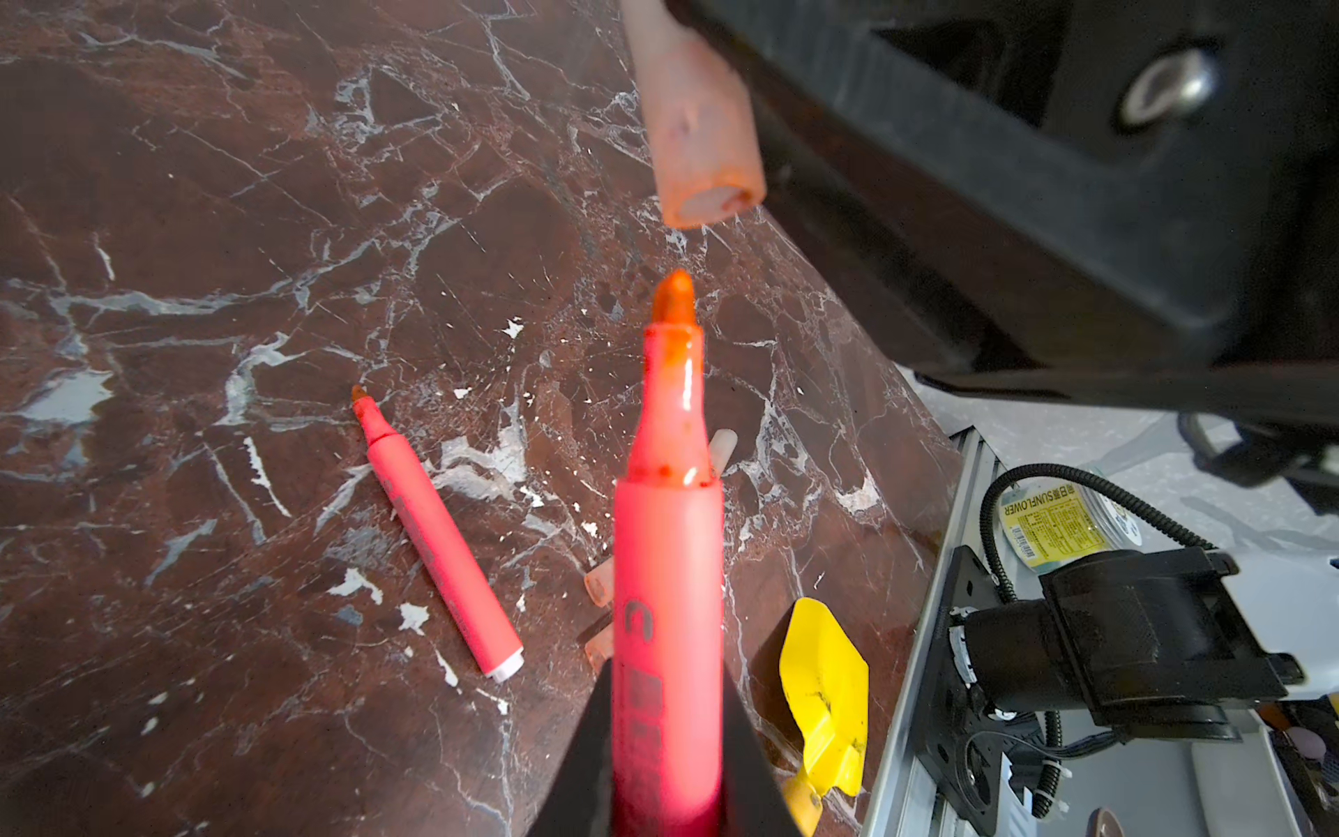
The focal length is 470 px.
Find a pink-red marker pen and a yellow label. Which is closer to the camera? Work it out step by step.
Pink-red marker pen: pixel (443, 550), depth ≈ 18.0 cm
Yellow label: pixel (1053, 530), depth ≈ 46.0 cm
Comparison: 18.0 < 46.0
Closer: pink-red marker pen
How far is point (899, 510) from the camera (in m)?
0.405
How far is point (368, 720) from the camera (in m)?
0.156
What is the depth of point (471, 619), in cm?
17.5
